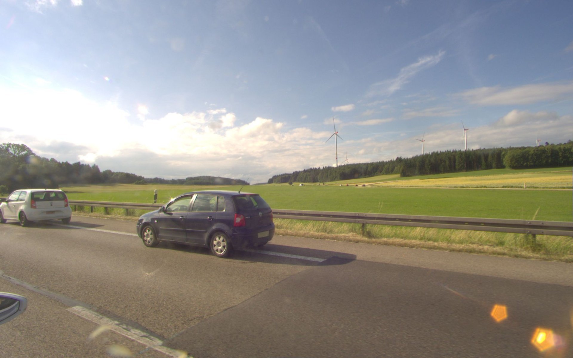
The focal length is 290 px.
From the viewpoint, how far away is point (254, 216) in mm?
6524

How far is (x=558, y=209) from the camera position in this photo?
110 feet

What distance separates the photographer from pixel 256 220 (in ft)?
21.4

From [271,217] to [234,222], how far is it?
1092 millimetres

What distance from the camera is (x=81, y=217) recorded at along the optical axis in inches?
579

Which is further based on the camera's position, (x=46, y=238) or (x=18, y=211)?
(x=18, y=211)

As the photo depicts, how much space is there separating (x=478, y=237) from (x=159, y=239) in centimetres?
1002

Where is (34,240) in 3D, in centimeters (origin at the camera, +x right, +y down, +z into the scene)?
(-723, 155, 839)

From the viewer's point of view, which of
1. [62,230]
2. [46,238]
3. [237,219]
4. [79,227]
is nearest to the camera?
[237,219]

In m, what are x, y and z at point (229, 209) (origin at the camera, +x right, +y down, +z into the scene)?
(-1.27, 0.53, 6.39)

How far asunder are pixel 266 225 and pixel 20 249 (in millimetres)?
6049

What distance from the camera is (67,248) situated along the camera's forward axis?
7340mm

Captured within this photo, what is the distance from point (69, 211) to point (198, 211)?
935 cm

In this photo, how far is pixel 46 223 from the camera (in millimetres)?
12364

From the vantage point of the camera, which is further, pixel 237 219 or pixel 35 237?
pixel 35 237

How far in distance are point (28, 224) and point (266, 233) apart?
36.4 ft

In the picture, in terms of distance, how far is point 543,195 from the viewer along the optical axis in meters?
57.9

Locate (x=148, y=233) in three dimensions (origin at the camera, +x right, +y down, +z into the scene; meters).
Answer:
(-3.62, 1.24, 7.67)

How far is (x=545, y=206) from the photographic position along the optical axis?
37.3 m

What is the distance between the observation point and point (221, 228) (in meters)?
6.40

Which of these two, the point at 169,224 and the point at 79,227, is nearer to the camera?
the point at 169,224

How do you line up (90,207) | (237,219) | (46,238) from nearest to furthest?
(237,219) < (46,238) < (90,207)

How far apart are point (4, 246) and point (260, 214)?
6.69 metres
